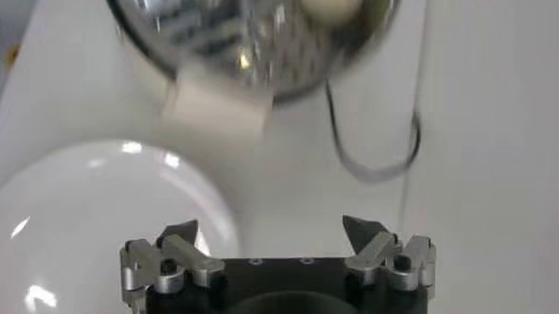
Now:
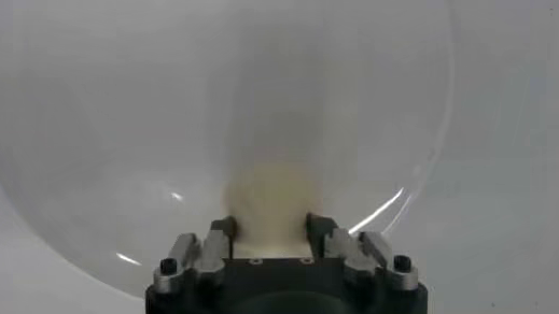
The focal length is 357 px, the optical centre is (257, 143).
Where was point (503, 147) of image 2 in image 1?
out of view
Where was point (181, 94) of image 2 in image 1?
[85, 272]
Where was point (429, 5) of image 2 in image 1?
[231, 254]
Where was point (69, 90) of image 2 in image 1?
[20, 258]
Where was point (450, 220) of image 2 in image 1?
out of view
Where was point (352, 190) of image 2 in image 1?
out of view
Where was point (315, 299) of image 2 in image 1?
on the gripper
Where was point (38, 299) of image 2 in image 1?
out of view
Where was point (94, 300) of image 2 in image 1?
out of view
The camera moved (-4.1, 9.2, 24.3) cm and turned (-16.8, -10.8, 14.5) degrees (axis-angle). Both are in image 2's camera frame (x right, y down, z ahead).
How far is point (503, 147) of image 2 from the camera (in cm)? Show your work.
Same point in image 1: out of view, so can't triangulate
Estimated depth ~ 28.3 cm
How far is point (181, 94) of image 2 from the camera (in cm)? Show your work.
Same point in image 1: (85, 272)
Lens distortion: small
Without the rotation = (85, 272) rotated by (16.8, 10.8, -14.5) degrees = (190, 184)
Parallax in y = 184 - 94 = 90 px
Pixels from centre = 184 - 143 = 41 px
Depth = (focal length * move down - pixels from centre * move ahead) / parallax = (357 * 9.2 - 41 * 24.3) / 90 = (3284.4 - 996.3) / 90 = 2288.1 / 90 = 25.4 cm
